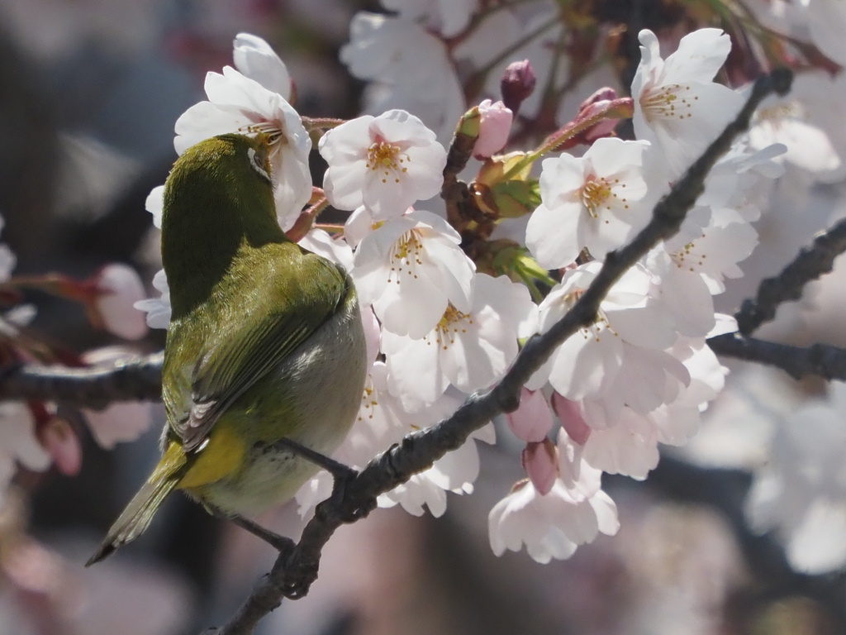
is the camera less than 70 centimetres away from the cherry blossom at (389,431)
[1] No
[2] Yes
[2]

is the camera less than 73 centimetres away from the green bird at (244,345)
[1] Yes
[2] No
[1]

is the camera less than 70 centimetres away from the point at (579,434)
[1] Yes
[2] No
[1]

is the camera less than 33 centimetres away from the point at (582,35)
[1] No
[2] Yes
[1]

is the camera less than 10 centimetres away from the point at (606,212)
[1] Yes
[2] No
[2]

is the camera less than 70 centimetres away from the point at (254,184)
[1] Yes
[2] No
[1]

